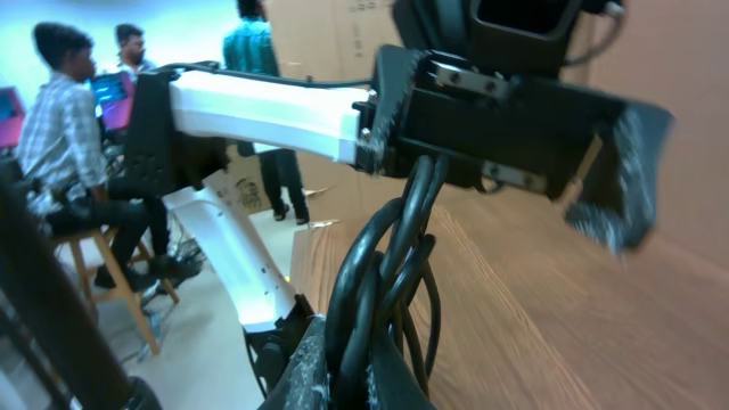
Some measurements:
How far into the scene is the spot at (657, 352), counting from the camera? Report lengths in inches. 20.5 in
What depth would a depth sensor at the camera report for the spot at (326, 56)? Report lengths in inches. 35.3 in
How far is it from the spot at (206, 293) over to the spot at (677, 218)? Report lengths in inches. 92.1 in
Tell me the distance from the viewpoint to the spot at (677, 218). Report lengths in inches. 28.7 in
